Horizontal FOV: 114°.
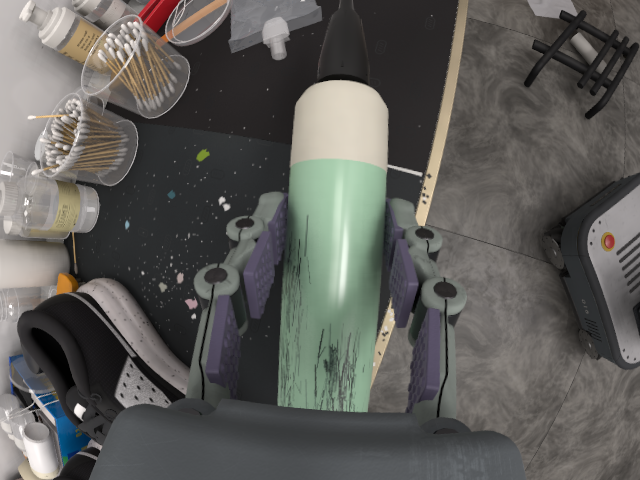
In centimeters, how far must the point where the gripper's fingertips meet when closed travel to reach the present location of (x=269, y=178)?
11.7

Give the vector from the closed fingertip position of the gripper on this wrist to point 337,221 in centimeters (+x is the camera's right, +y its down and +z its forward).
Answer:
(0.1, -0.5, -1.3)

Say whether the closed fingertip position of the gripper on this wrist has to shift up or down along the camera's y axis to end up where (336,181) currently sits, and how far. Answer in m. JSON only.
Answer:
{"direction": "up", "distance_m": 0.021}

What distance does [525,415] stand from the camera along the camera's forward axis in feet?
2.614

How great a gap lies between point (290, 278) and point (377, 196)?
0.167ft

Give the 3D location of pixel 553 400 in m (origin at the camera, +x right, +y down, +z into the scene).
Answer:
(0.775, 0.532, 0.773)

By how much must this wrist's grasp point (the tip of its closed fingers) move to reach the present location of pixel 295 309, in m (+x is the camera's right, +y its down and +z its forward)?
(-0.017, 0.031, -0.008)

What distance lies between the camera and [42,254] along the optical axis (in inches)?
10.53

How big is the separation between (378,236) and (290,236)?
38 millimetres

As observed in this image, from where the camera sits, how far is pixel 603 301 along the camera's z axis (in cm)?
55.5

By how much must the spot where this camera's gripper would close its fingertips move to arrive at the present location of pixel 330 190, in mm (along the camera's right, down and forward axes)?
(-2, -18, -12)

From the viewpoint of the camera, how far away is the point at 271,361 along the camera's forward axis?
0.232 m

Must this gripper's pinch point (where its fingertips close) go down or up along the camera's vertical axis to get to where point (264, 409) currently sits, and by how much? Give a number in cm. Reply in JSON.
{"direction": "down", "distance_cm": 3.3}

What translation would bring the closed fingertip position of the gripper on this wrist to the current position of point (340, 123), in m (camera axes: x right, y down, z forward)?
(0.002, -0.047, -0.012)

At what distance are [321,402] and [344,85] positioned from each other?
138 millimetres

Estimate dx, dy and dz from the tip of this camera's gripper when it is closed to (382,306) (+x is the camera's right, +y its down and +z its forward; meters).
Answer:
(0.036, 0.047, 0.073)

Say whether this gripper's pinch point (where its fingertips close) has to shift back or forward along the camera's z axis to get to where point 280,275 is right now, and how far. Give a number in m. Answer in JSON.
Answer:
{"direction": "forward", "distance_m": 0.093}

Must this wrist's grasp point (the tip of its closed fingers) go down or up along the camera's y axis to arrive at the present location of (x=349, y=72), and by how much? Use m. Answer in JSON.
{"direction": "up", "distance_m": 0.078}

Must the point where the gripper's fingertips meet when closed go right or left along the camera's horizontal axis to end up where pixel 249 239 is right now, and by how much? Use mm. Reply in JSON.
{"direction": "left", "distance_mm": 32}

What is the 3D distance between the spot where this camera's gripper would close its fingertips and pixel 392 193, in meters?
0.091
